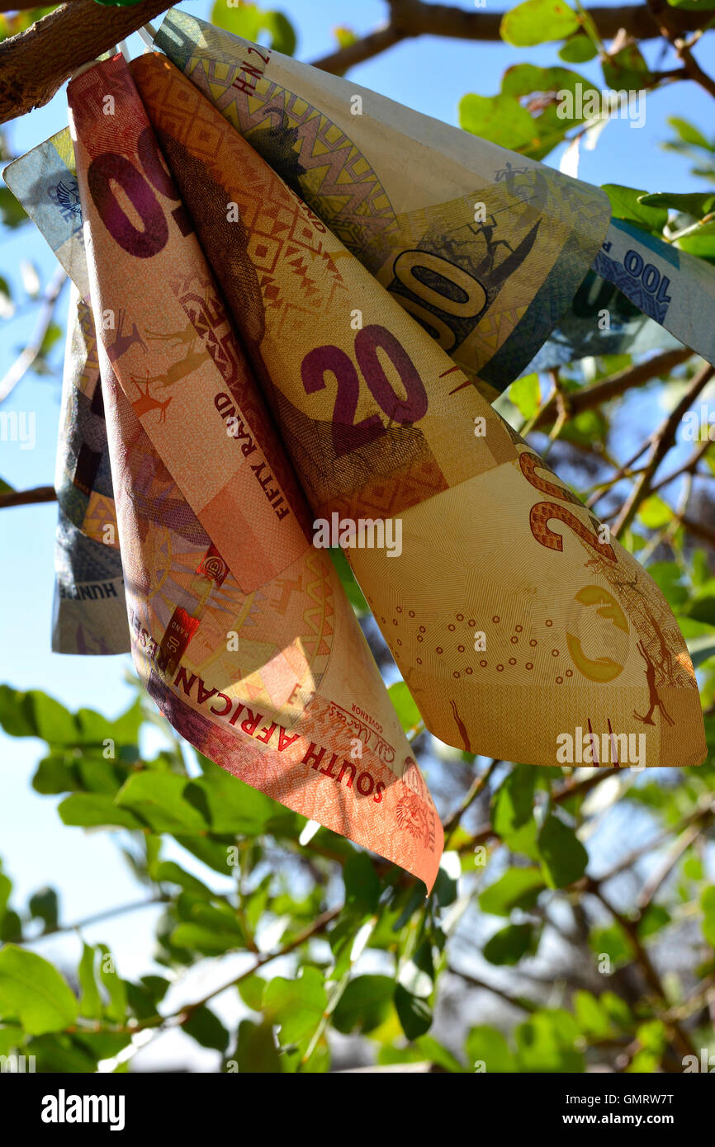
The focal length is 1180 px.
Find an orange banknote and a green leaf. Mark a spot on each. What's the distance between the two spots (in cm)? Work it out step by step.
Orange banknote: at (223, 515), depth ≈ 17.1 cm
Green leaf: at (517, 114), depth ≈ 24.7 cm
Difference across the image ≈ 10.3 cm
Depth difference = 24.7 − 17.1 = 7.6 cm
Distance = √(difference across the image² + depth difference²) = √(10.3² + 7.6²) = 12.8 cm
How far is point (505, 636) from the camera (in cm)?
16.8
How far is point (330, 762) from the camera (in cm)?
16.7
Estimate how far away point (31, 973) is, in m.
0.24
